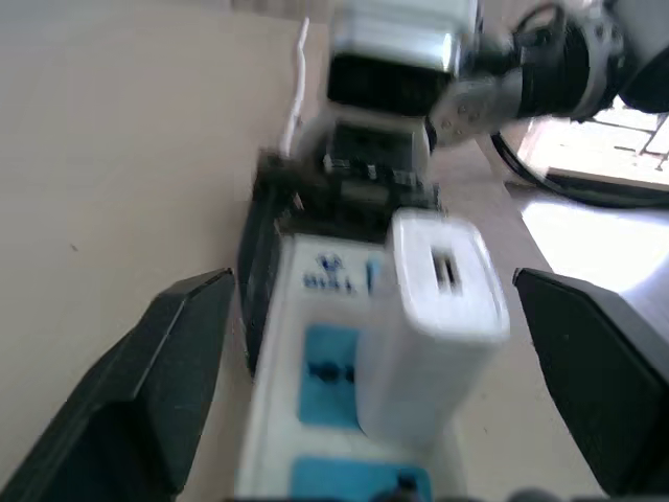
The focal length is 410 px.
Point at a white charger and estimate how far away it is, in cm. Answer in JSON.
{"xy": [437, 326], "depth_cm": 8.3}
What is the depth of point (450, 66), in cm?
13.3
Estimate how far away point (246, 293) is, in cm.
15.1
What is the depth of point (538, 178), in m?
0.320
